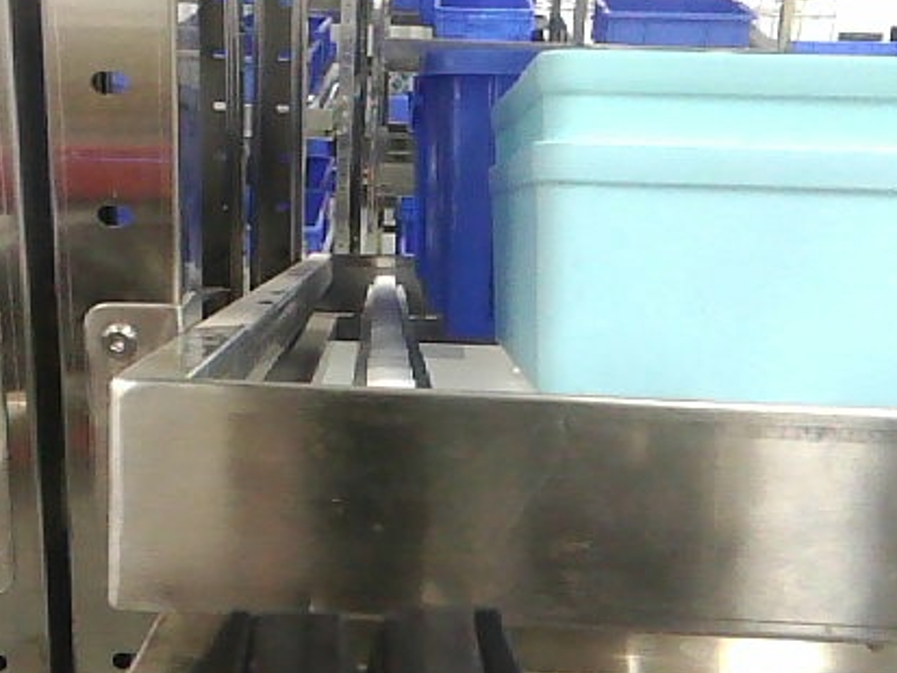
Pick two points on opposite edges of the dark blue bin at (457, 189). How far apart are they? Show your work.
Real size ≈ 16.4 cm
Edge pixels: (439, 311), (478, 51)
Size in pixels = sqrt((478 - 439)^2 + (311 - 51)^2) = 263 px
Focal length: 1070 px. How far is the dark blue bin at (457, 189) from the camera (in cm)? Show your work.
Distance from the camera = focal length * real size / size in pixels = 1070 * 16.4 / 263 = 66.7 cm
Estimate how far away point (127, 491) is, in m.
0.306
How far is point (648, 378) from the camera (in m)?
0.407
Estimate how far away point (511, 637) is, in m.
0.333
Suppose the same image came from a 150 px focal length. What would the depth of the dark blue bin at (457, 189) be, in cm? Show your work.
Distance from the camera = focal length * real size / size in pixels = 150 * 16.4 / 263 = 9.4 cm
